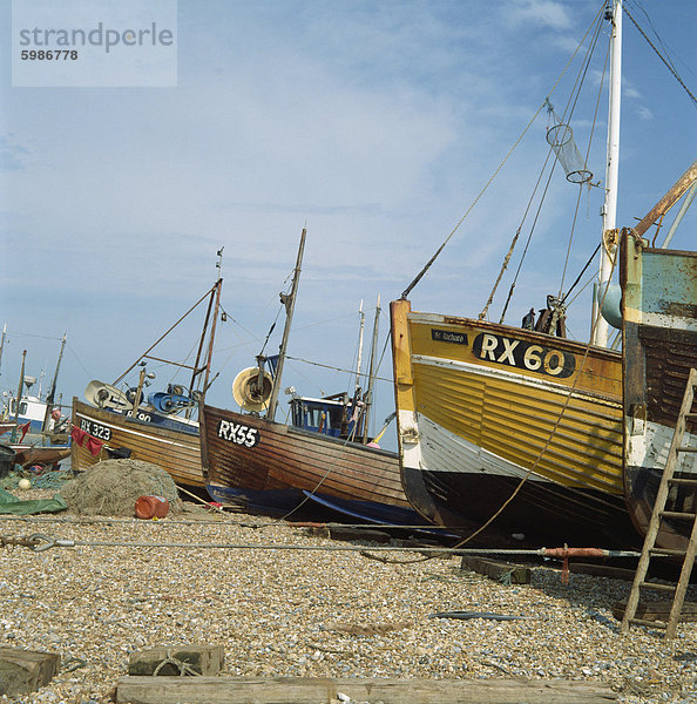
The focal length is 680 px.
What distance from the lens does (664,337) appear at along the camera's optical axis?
7180 millimetres

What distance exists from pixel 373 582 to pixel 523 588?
1624mm

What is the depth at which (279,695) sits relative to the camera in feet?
11.9

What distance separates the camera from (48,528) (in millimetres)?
10266

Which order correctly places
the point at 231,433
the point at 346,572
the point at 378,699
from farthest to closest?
the point at 231,433
the point at 346,572
the point at 378,699

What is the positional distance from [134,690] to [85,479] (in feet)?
32.6

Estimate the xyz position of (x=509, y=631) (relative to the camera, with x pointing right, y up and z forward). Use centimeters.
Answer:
(131, -227, 553)

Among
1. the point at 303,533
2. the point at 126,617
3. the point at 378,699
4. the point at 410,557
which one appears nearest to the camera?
the point at 378,699

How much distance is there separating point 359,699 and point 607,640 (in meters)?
2.68

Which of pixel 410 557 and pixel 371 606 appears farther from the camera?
pixel 410 557

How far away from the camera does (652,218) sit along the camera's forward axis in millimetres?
8547

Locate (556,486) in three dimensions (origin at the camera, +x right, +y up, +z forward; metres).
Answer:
(2.72, -1.76, 8.93)

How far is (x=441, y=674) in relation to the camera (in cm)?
442

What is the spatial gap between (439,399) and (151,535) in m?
4.63

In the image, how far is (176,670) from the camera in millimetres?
3934

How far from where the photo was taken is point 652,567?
27.8 ft

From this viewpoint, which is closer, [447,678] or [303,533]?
[447,678]

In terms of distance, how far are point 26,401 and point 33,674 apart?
70237 mm

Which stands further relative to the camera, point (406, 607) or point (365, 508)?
point (365, 508)

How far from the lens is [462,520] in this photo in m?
10.2

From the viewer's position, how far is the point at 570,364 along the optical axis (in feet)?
28.3

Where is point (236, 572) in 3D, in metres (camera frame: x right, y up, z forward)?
(-1.26, -2.47, 7.67)

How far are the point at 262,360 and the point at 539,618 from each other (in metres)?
13.0
